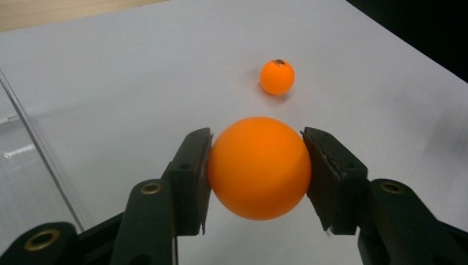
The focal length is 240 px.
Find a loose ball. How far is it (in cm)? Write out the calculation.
Location: (276, 75)
Opposite edges: (259, 77), (295, 77)
Apparent size = 295 - 259 = 36 px
Physical size: about 3.9 cm
Distance = focal length * physical size / apparent size = 240 * 3.9 / 36 = 26.0 cm
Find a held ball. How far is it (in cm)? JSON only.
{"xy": [259, 166], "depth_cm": 6.9}
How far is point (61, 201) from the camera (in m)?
0.175
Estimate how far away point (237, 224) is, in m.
0.197
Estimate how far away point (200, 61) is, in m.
0.292
